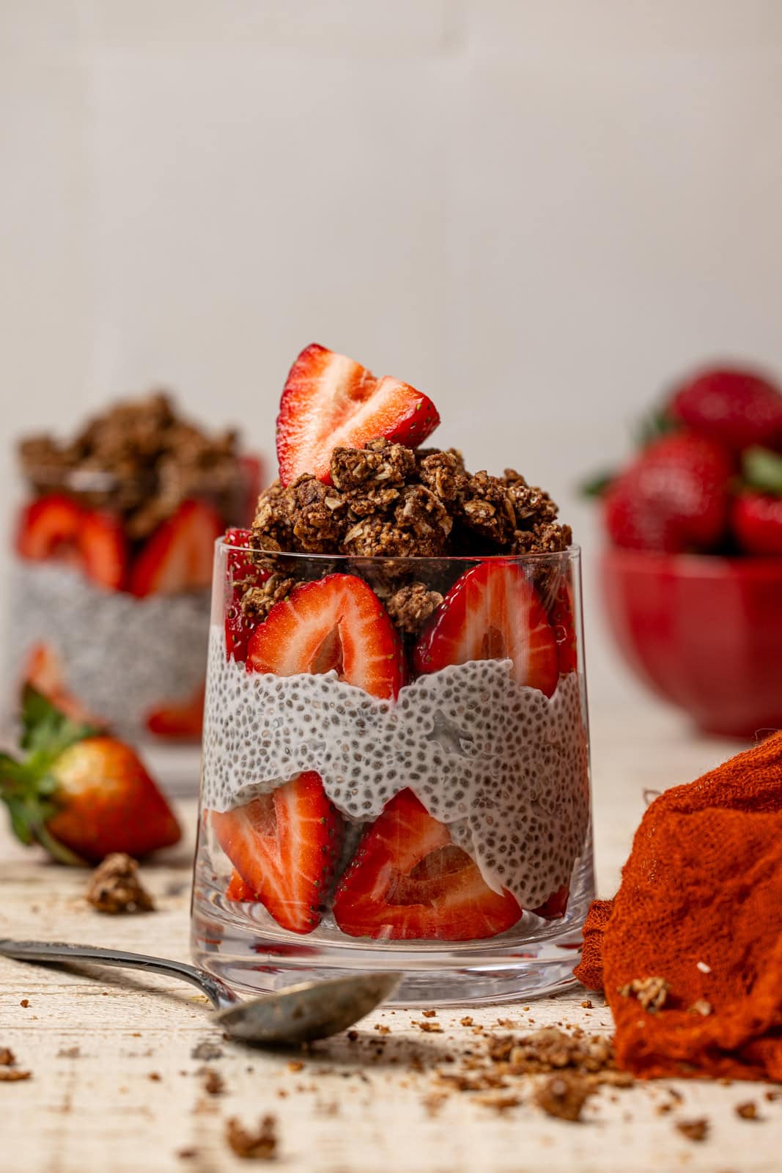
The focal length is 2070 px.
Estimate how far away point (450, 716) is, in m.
0.393
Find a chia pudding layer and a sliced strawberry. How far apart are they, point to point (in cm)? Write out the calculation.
Chia pudding layer: at (416, 748), depth ≈ 39.1 cm
Sliced strawberry: at (418, 883), depth ≈ 39.1 cm
Offset across the image ≈ 2.6 cm
Depth offset = 39.1 − 39.1 = 0.0 cm
Distance = √(offset across the image² + depth offset²) = √(2.6² + 0.0²) = 2.6 cm
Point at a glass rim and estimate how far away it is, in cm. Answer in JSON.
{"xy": [401, 559], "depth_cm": 38.8}
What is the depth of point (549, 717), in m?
0.406
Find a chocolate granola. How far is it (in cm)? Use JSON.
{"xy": [407, 508], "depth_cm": 39.3}
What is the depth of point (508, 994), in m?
0.409
